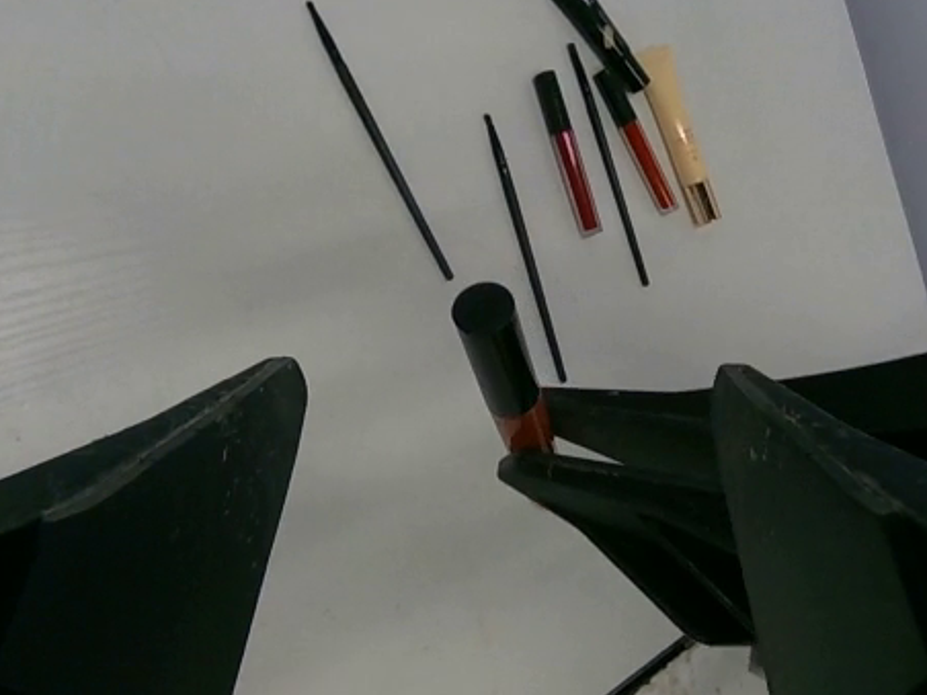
How far is the black tube at (587,5) from my fingertips? A rough figure will do.
=> 41 centimetres
Left or right: which way must the jaws travel to line up with the tan tube at (679,136)?
=> right
How deep is the tan tube at (679,136) relative to the fingertips, in the gripper's pointing direction? A rough figure will do.
=> 34 centimetres
